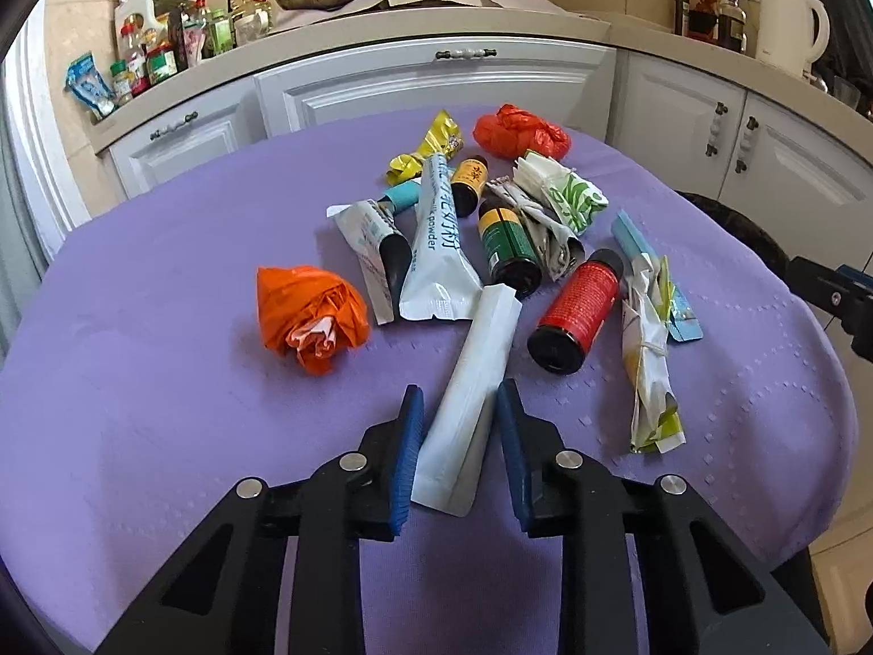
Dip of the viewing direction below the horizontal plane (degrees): 49
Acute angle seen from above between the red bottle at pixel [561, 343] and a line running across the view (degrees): 49
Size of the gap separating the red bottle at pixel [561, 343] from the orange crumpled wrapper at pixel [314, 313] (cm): 5.9
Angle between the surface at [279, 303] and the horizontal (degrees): 44
